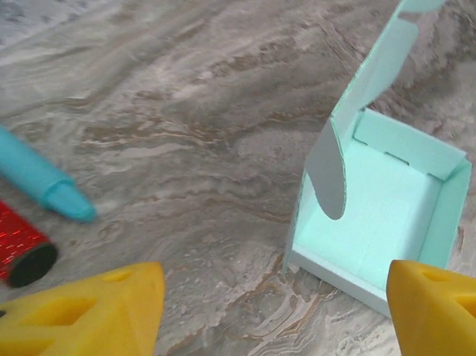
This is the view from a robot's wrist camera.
If something struck the red glittery cylinder at <28, 255> on its left as seen in the photo, would the red glittery cylinder at <28, 255> move toward the middle or the edge of the frame? Answer: The middle
If someone looks at a mirrored copy of this photo, which side, left or right, should they search for the red glittery cylinder at <28, 255>? Answer: Right
In which direction, right or left, would the paper box at <383, 194> travel across the frame if it were brought toward the middle? Answer: Left
